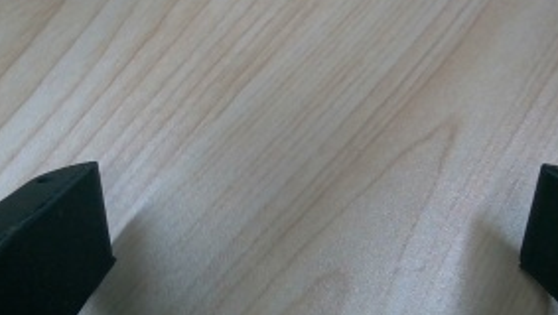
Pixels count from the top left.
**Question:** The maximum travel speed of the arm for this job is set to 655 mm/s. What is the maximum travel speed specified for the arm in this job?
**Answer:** The maximum travel speed of the arm is 655 mm/s.

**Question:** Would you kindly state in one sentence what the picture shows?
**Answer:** The picture shows a light wood-grain surface with a dark gripper finger at each side of the frame.

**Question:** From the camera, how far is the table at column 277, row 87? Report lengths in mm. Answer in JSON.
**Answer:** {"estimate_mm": 116}

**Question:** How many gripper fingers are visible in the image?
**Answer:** Two gripper fingers.

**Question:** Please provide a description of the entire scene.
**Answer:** The view shows a pale surface with a wood-grain pattern running diagonally across it. Two black gripper fingers are visible at the lower left and right edges, with soft shadows near them. No separate object is lying on the surface between them.

